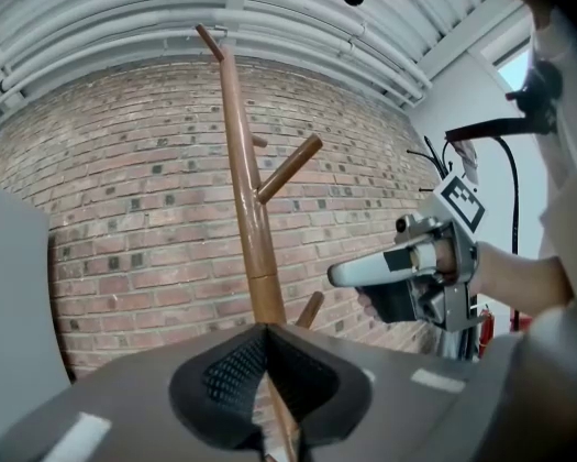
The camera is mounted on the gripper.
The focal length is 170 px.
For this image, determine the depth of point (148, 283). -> 0.351 metres
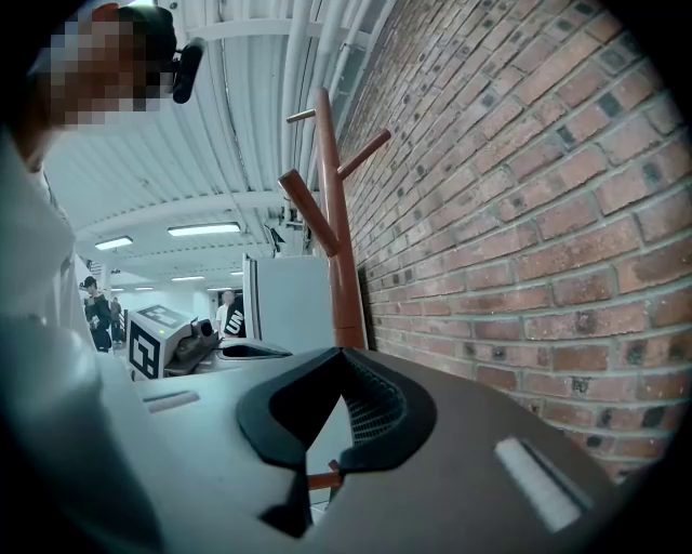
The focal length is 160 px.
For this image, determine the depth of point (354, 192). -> 0.927 metres
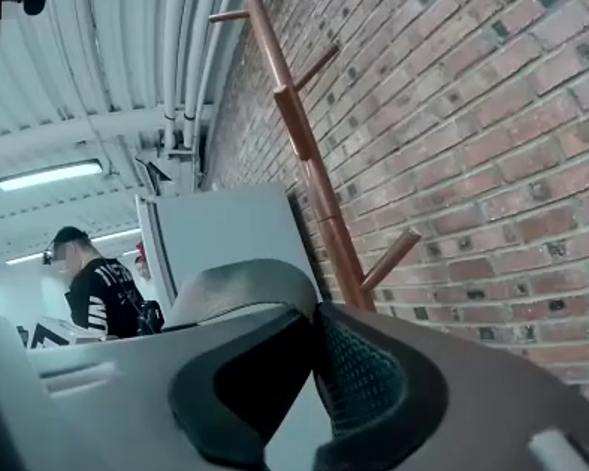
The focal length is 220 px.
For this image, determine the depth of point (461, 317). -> 0.460 metres
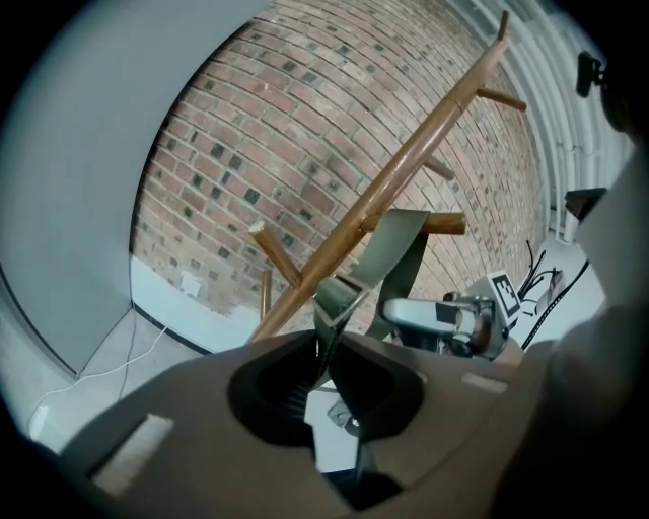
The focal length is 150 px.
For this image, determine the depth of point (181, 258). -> 0.491 metres
